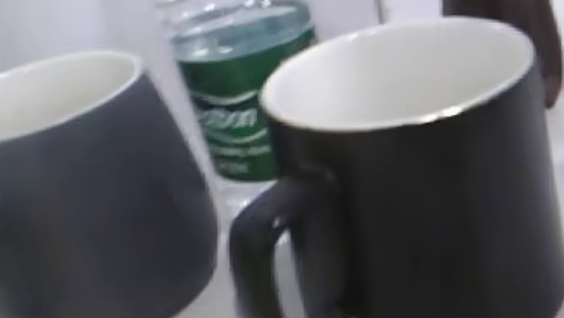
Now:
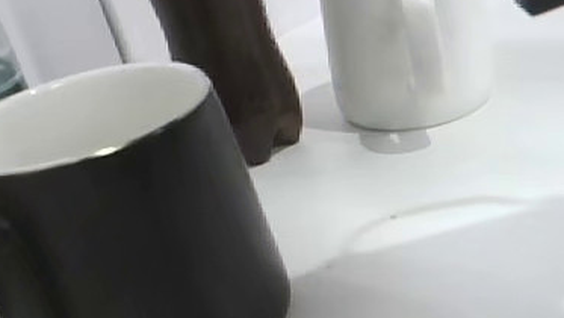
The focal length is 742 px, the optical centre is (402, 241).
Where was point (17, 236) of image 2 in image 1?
[336, 193]
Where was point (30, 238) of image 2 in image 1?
[348, 196]
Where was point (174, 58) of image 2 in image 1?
[451, 10]
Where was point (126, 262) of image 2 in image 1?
[432, 231]
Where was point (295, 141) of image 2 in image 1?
[551, 106]
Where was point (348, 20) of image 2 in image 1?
out of view
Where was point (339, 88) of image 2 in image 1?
out of view
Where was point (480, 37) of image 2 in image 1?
out of view
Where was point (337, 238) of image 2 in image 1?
out of view
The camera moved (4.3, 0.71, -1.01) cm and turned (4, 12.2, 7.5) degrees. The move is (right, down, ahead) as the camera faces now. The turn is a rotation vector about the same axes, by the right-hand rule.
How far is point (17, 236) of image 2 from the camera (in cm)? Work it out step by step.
Match in image 1: (336, 193)
Lens distortion: small
Corrected for the turn = (336, 193) rotated by (-4, -12.2, -7.5) degrees = (169, 264)
Shift in x = 169 - 17 = 152 px
Pixels from centre = 169 - 402 = -233 px
Depth = (focal length * move right - pixels from centre * move ahead) / shift = (742 * 4.3 - (-233) * (-1.01)) / 152 = (3190.6 - 235.33) / 152 = 2955.27 / 152 = 19.4 cm
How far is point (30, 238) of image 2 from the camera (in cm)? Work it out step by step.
Match in image 1: (348, 196)
Lens distortion: small
Corrected for the turn = (348, 196) rotated by (-4, -12.2, -7.5) degrees = (182, 266)
Shift in x = 182 - 30 = 152 px
Pixels from centre = 182 - 402 = -220 px
Depth = (focal length * move right - pixels from centre * move ahead) / shift = (742 * 4.3 - (-220) * (-1.01)) / 152 = (3190.6 - 222.2) / 152 = 2968.4 / 152 = 19.5 cm
